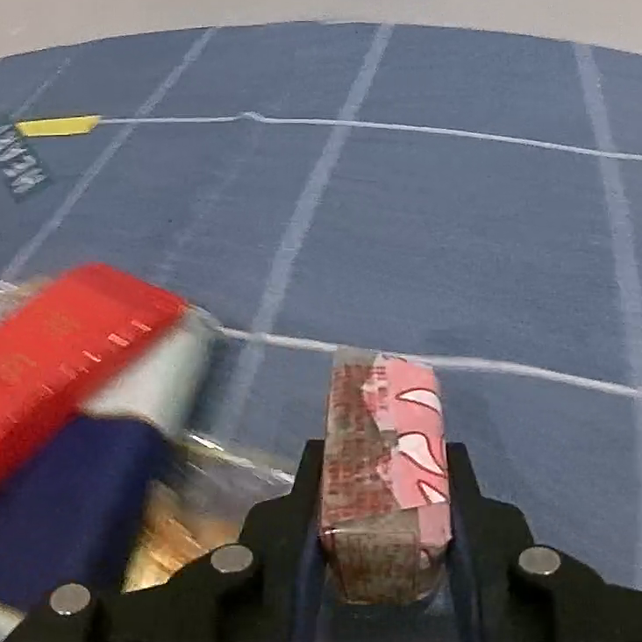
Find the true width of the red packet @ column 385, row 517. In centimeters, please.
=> Approximately 2.3 centimeters
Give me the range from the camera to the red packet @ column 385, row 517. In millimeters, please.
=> Approximately 89 millimeters
